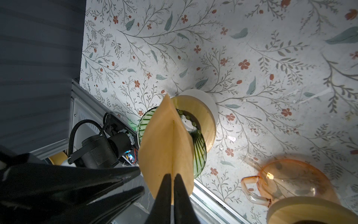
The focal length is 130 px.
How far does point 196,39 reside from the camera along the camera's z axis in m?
0.25

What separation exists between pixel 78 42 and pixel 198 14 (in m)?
0.42

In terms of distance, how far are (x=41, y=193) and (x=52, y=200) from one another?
17 mm

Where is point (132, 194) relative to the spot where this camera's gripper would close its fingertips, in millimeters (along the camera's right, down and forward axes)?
(-30, 11, 1)

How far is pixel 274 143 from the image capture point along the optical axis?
0.768ft

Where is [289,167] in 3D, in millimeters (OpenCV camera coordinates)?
(206, 96, 221)

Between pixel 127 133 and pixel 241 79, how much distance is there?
334 millimetres

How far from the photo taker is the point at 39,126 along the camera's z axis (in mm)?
462

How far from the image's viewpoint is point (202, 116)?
6.93 inches

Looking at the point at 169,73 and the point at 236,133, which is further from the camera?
the point at 169,73

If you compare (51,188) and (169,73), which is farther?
(169,73)

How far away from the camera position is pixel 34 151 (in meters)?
0.49

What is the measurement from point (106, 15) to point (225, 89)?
0.36 m

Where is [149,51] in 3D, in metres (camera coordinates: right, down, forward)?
(-0.056, -0.132, 0.306)

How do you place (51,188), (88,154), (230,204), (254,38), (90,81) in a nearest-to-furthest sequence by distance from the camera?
(51,188), (254,38), (88,154), (230,204), (90,81)

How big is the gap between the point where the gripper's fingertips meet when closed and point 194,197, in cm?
31.1

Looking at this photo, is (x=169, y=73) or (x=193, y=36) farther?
(x=169, y=73)

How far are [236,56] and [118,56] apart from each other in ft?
0.98

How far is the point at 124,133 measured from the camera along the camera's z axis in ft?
1.26

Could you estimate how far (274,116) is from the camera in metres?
0.23

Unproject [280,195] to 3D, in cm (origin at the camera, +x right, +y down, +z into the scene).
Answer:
(21.1, 15.8, 24.5)

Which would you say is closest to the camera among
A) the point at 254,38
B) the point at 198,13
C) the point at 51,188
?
the point at 51,188

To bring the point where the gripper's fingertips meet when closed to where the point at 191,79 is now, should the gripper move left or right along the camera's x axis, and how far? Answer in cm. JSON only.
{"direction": "right", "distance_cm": 4.1}

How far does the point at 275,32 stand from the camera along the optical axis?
201 mm

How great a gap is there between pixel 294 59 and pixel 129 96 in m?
0.36

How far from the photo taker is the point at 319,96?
19.5cm

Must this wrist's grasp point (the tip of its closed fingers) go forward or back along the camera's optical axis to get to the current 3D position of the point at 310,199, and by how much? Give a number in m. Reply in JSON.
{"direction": "forward", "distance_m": 0.056}
